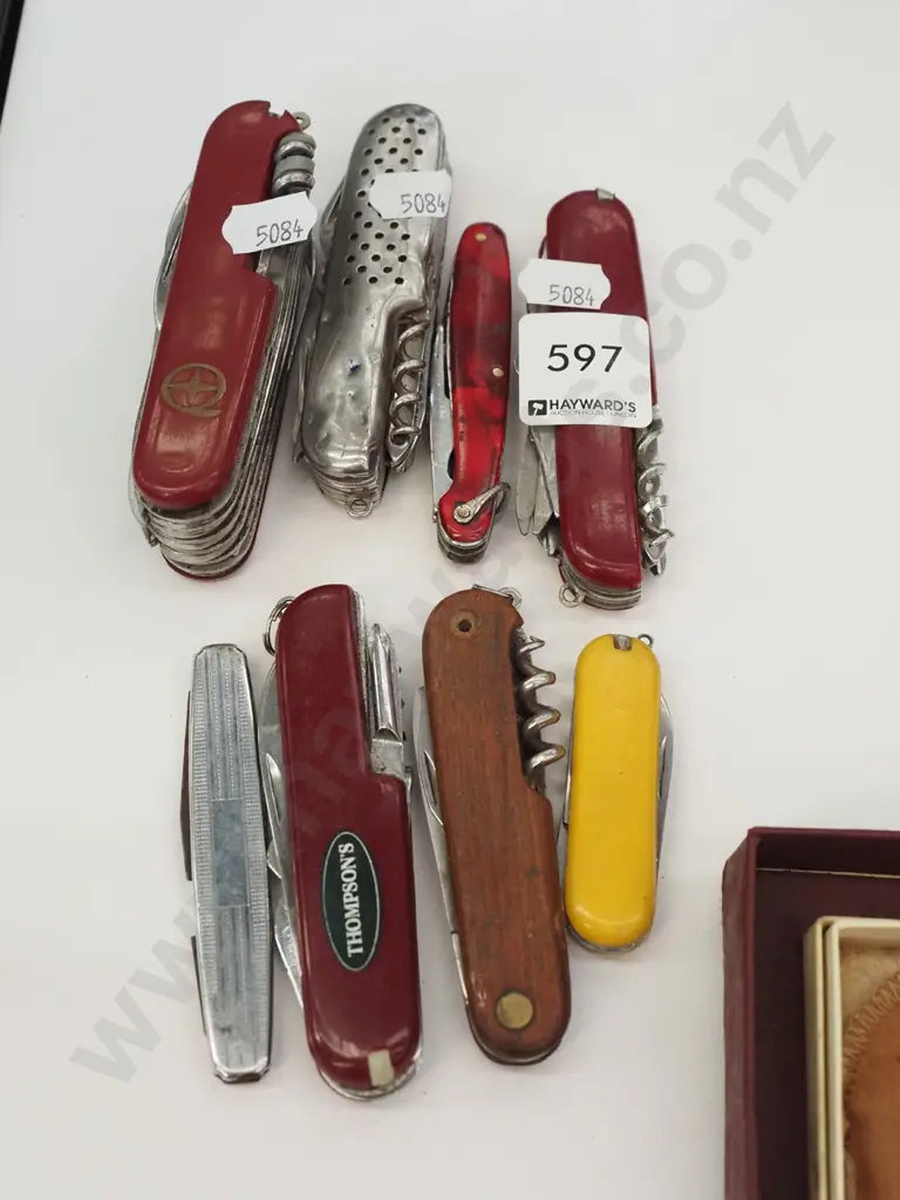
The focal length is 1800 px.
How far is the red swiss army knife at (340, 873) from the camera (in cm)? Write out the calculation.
Edge pixels: (318, 586), (370, 1099)
Physical size across the line of sight ≈ 9.2 cm
Size in the image = √((370 − 318)² + (1099 − 586)²) = 516 px
Depth = focal length × physical size / size in the image = 1800 × 9.2 / 516 = 32.1 cm
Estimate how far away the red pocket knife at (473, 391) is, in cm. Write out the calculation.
Edge pixels: (482, 222), (467, 563)
Physical size across the line of sight ≈ 6.7 cm
Size in the image = √((482 − 467)² + (563 − 222)²) = 341 px
Depth = focal length × physical size / size in the image = 1800 × 6.7 / 341 = 35.4 cm
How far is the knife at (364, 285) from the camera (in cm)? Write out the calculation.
Edge pixels: (399, 104), (353, 517)
Physical size across the line of sight ≈ 8.5 cm
Size in the image = √((399 − 353)² + (517 − 104)²) = 416 px
Depth = focal length × physical size / size in the image = 1800 × 8.5 / 416 = 36.8 cm
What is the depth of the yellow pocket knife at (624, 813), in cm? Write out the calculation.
Edge pixels: (628, 635), (606, 953)
Physical size across the line of sight ≈ 5.8 cm
Size in the image = √((628 − 606)² + (953 − 635)²) = 319 px
Depth = focal length × physical size / size in the image = 1800 × 5.8 / 319 = 32.7 cm
